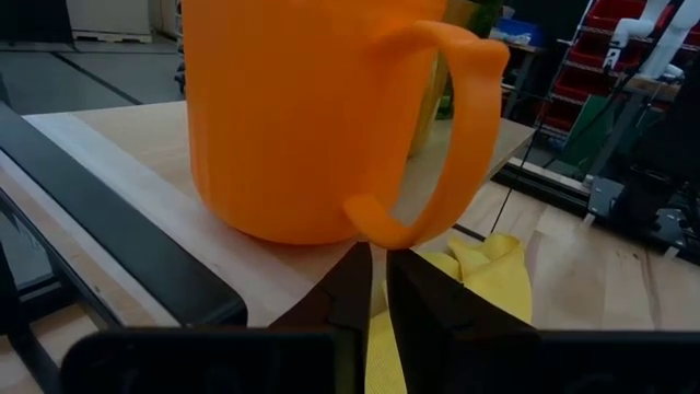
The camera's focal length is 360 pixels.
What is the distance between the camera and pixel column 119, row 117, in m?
0.206

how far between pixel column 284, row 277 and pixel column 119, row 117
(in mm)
162

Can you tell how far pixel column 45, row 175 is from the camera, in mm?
86

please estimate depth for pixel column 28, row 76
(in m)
2.781

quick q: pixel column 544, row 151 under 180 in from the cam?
Yes.

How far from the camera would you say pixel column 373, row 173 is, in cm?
11.5

